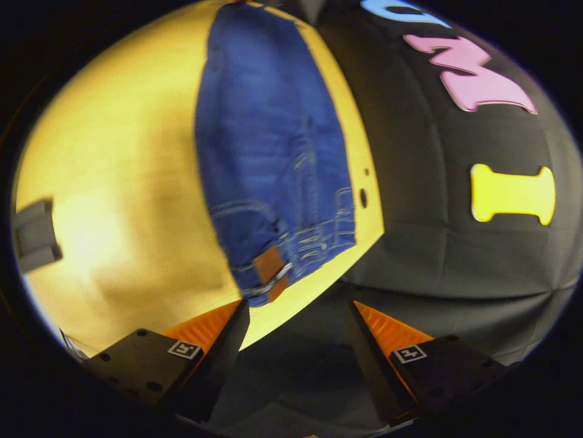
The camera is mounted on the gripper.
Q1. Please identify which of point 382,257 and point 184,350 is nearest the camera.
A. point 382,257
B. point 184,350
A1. B

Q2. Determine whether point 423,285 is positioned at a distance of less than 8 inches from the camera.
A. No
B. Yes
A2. A

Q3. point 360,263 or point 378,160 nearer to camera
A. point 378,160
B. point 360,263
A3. A

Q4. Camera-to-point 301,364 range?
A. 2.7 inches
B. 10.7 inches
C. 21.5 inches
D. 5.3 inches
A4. C

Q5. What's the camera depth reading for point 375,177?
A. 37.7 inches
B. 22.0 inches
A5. B

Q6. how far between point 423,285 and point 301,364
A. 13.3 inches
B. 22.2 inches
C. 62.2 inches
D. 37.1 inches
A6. B

